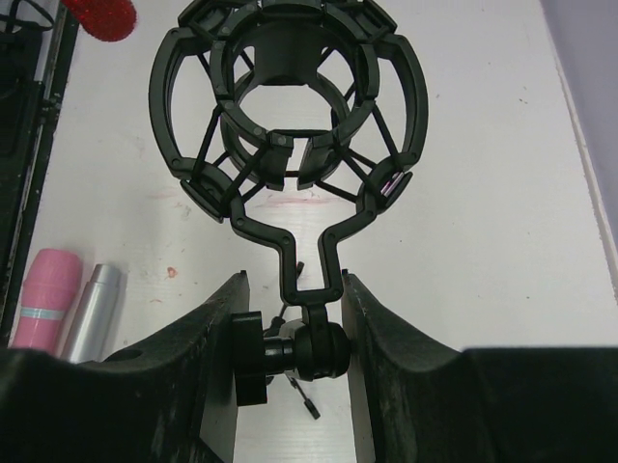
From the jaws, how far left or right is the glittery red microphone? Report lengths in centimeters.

Best guess: 12.4 cm left.

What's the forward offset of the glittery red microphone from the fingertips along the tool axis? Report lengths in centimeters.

About 18.2 cm, forward only.

